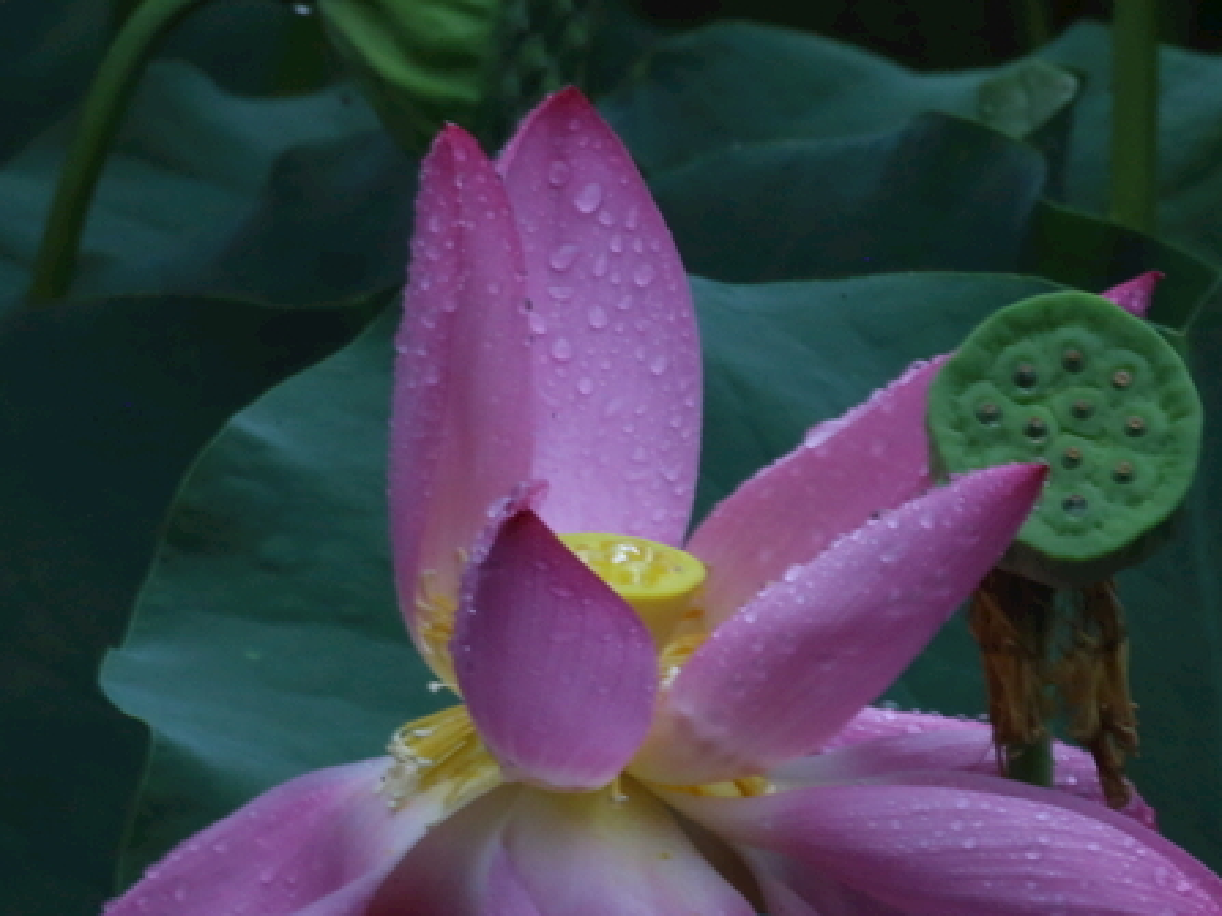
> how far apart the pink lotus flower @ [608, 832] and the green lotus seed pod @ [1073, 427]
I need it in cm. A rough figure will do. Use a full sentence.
From the pink lotus flower @ [608, 832] to the green lotus seed pod @ [1073, 427] it is 15 cm.
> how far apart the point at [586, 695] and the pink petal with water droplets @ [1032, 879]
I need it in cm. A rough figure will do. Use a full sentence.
From the point at [586, 695] to the pink petal with water droplets @ [1032, 879] it is 12 cm.
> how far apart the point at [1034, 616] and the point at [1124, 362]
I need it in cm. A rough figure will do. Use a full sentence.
From the point at [1034, 616] to the point at [1124, 362] it is 7 cm.
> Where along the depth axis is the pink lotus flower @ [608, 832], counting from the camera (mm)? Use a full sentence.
The pink lotus flower @ [608, 832] is at a depth of 862 mm.
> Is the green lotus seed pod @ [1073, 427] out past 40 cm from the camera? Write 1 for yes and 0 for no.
1
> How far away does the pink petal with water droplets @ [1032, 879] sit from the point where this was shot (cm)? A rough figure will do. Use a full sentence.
From the viewpoint of this photo, the pink petal with water droplets @ [1032, 879] is 84 cm away.
